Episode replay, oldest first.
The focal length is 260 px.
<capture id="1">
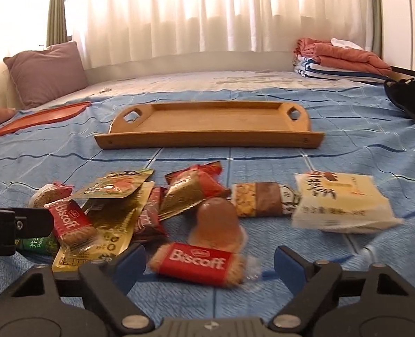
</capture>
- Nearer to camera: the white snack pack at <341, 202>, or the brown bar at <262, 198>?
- The white snack pack.
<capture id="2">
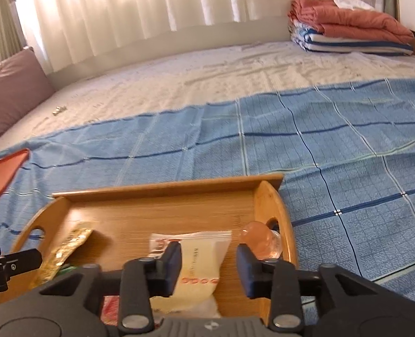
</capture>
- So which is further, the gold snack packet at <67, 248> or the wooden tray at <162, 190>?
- The wooden tray.
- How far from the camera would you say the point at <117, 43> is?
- 132.5 cm.
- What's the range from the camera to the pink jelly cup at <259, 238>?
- 25.2 cm.
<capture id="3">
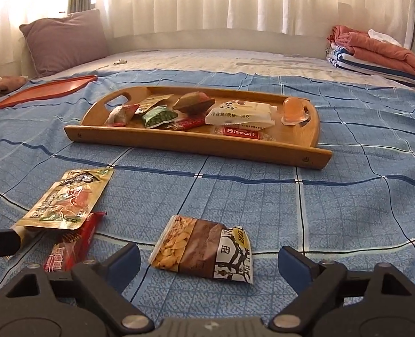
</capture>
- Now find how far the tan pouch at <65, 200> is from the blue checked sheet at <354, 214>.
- 26.9 cm.
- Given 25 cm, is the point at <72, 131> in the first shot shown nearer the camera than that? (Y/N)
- N.
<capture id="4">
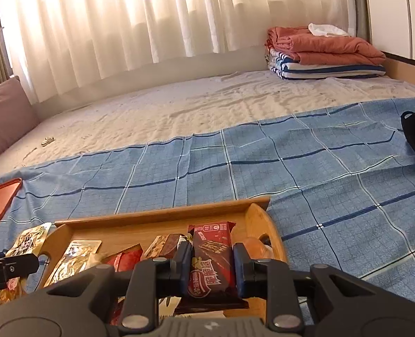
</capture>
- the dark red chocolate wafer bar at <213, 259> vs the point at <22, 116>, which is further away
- The point at <22, 116>.
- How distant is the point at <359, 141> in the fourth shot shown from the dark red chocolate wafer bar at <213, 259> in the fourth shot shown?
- 51.6 cm.
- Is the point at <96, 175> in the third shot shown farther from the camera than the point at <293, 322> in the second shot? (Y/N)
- Y.
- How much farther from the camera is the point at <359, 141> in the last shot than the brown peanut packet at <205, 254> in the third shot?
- 33.8 cm.
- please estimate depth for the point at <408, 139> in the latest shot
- 40.3 cm.
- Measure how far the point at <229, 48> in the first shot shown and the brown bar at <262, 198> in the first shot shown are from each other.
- 160.6 cm.
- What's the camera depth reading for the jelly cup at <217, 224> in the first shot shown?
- 19.1 cm.
